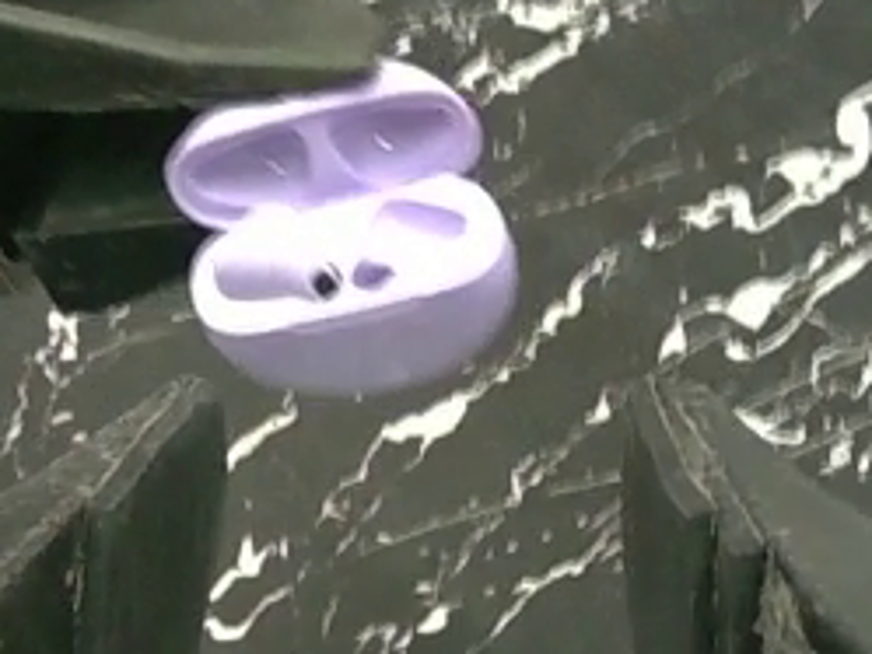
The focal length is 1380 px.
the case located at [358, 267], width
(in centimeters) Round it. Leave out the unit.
5
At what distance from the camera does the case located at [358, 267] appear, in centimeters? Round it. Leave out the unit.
21
